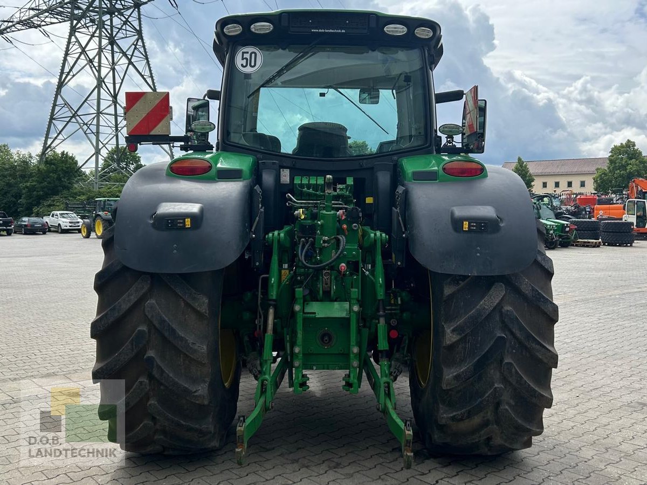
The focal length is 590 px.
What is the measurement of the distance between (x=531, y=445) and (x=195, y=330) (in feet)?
6.99

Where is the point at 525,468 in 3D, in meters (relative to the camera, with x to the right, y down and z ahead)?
(1.27, 1.41, 3.70)

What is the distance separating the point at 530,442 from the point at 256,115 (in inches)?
114

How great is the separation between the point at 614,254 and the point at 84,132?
3554 cm

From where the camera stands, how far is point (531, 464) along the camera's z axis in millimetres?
3770

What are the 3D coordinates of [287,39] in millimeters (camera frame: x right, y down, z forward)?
(-263, -1491, 4340)

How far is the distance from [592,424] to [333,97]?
10.6ft

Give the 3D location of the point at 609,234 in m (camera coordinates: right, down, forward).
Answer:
(13.65, -0.37, 28.20)

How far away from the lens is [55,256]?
21938mm

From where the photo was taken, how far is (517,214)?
3359 mm

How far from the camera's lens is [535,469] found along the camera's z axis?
3693 mm

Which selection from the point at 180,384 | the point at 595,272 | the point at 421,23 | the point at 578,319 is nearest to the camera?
the point at 180,384

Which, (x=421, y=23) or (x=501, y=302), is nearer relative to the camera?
(x=501, y=302)

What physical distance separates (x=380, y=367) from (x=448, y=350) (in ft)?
1.62

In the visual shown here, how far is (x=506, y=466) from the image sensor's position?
12.1ft

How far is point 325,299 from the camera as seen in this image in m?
3.74

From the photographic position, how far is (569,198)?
4972 cm

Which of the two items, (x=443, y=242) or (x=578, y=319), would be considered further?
(x=578, y=319)

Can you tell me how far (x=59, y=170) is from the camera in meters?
49.4

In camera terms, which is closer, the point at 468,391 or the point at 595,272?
the point at 468,391

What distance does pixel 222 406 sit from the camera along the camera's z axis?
3621mm

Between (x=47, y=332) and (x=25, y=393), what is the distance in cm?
303

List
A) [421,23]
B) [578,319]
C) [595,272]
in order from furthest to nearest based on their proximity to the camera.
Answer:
[595,272] > [578,319] > [421,23]
